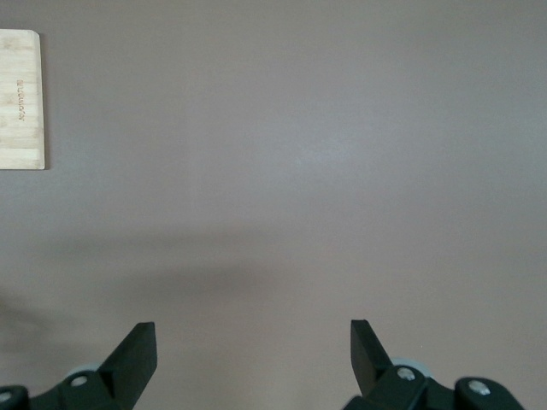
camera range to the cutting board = 57 cm
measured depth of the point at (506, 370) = 63 cm
